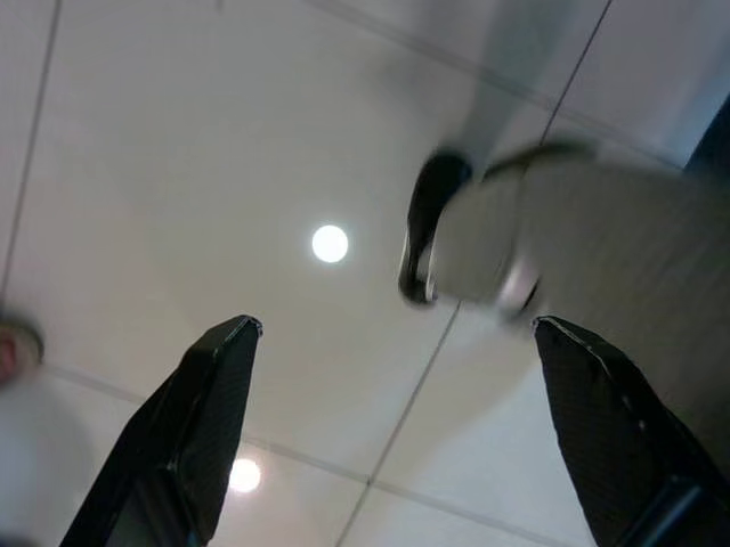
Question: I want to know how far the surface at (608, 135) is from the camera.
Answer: 20.9 inches

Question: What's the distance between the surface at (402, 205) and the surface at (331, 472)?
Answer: 15.5 inches

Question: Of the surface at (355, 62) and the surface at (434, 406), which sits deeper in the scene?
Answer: the surface at (434, 406)

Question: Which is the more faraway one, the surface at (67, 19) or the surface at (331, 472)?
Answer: the surface at (331, 472)

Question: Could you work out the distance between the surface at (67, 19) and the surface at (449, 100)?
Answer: 17.4 inches

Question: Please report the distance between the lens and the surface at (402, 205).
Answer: 22.0 inches

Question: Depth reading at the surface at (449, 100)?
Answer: 20.7 inches

